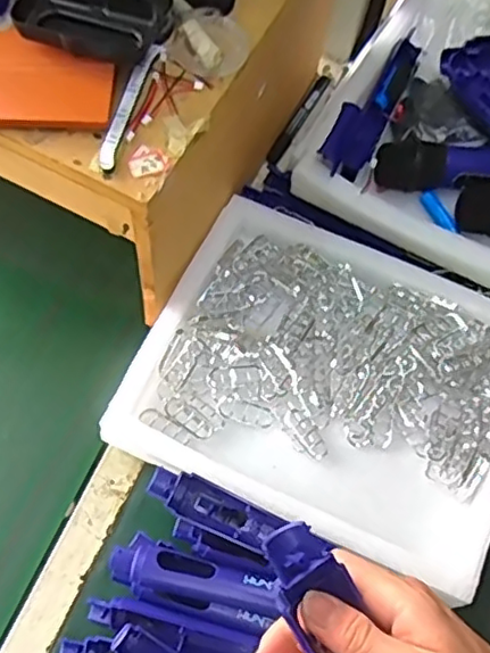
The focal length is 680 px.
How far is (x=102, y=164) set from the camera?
528 mm

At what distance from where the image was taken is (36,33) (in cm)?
54.6

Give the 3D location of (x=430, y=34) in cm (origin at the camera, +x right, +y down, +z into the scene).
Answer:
(19.1, -29.8, 78.8)

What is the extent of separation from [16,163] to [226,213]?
233 millimetres

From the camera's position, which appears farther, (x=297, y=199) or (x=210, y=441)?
(x=297, y=199)

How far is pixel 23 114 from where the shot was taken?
0.540m

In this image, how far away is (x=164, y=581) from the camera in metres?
0.539

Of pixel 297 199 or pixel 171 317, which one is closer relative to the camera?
pixel 171 317

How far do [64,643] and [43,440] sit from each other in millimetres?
197

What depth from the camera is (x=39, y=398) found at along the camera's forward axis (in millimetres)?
662

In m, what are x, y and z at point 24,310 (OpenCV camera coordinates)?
(-0.231, -0.015, 0.705)

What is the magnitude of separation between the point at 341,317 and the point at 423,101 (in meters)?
0.243

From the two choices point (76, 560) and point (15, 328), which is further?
point (15, 328)

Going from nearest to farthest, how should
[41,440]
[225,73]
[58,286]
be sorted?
1. [225,73]
2. [41,440]
3. [58,286]

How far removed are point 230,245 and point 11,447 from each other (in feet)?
0.983

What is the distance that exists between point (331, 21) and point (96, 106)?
406 mm

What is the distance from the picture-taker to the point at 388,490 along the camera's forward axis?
24.20 inches

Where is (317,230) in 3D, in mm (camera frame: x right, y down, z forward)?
(72, -93, 720)

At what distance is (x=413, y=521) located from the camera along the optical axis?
0.599m

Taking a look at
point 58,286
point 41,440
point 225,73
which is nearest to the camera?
point 225,73

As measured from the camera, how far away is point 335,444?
0.629 m

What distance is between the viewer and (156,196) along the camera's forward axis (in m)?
0.529

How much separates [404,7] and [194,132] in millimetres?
368
